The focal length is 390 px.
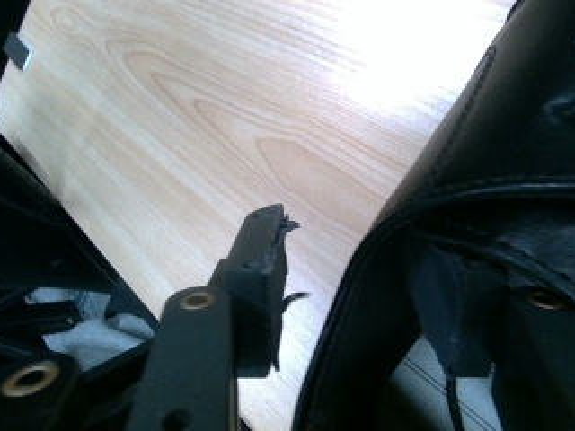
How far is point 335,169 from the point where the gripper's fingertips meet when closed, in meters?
0.085

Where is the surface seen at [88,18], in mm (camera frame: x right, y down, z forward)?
(-160, -159, 326)

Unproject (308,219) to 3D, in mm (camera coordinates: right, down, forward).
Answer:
(11, 2, 196)

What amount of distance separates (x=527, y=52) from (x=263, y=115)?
152 mm

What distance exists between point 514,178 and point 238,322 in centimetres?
6.1

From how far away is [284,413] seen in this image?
0.633ft

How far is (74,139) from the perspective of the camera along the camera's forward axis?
1.050 ft

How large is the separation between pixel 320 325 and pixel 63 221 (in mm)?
241

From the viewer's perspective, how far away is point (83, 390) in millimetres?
63

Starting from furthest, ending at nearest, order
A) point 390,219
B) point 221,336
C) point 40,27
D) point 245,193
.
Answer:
point 40,27 → point 245,193 → point 390,219 → point 221,336

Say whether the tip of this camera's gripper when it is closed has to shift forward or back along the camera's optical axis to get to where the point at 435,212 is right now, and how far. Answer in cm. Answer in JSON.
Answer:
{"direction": "back", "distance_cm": 2.8}

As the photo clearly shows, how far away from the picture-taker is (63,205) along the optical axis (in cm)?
32.0

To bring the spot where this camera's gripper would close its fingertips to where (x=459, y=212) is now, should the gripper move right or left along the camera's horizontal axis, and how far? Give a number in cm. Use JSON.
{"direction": "right", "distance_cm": 2.0}

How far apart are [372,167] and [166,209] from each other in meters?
0.139

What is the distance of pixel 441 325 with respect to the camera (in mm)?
82

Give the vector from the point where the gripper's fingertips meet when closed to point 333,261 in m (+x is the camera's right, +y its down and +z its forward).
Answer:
(0.005, 0.014, 0.075)

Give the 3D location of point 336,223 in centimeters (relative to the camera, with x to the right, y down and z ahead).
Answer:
(2.4, 0.4, 18.7)

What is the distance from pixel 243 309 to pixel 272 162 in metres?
0.141

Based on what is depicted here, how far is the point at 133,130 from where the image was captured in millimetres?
280

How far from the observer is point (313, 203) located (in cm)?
19.5

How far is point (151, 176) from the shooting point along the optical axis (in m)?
0.264

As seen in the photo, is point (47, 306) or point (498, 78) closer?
point (498, 78)

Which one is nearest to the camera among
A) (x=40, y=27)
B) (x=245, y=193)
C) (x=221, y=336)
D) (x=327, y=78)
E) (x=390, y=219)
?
(x=221, y=336)

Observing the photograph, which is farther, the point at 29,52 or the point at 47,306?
the point at 47,306

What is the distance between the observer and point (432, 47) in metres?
0.169

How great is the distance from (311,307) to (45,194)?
25.9 centimetres

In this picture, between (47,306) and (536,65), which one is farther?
(47,306)
